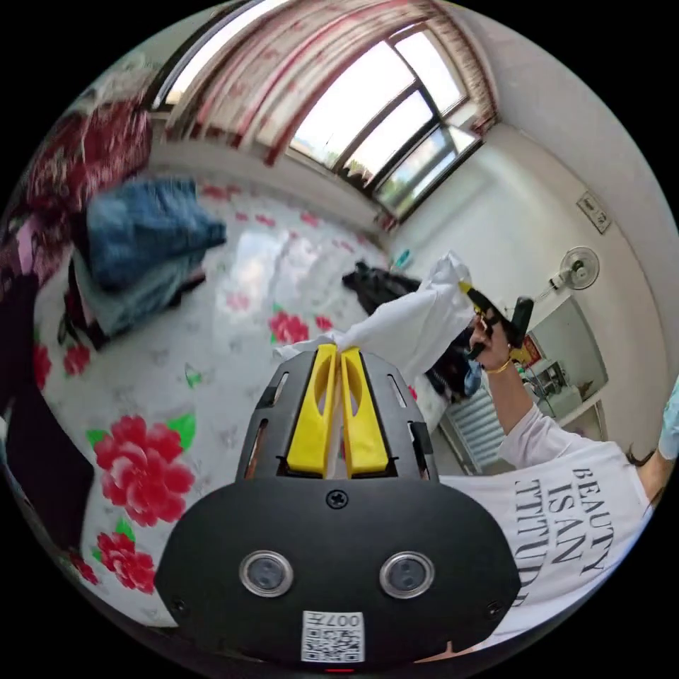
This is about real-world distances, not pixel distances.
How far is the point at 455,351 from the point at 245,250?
100.5cm

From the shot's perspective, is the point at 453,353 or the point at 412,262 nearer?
the point at 453,353

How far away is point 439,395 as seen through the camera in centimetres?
90.2

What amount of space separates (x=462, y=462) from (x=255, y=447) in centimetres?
282.3

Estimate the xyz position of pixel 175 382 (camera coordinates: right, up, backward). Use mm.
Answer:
(-321, -73, -299)

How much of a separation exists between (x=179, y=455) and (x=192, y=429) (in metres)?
0.06

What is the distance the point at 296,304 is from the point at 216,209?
64.2 cm

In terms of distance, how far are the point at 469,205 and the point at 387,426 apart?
8.036 feet

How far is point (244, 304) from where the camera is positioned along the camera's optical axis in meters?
0.52

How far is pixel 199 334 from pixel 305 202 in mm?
1553

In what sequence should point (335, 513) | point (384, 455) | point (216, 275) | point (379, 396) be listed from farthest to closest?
point (216, 275), point (379, 396), point (384, 455), point (335, 513)

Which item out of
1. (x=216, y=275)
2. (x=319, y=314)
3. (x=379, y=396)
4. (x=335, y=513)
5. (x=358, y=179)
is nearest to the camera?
(x=335, y=513)

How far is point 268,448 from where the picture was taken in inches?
2.49

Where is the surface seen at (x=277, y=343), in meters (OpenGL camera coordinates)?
(-0.170, 0.005, -0.514)

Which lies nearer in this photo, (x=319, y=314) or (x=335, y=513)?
(x=335, y=513)

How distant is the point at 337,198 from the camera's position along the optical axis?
1.56 m

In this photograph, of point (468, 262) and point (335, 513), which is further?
point (468, 262)

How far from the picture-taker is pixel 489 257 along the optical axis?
1555 mm

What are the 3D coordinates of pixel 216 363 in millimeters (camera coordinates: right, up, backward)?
(-270, -39, -380)

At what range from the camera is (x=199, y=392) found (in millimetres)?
323

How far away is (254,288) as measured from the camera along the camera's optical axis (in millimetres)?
572

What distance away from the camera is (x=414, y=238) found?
1.99 meters

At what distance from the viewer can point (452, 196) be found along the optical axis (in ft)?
5.20
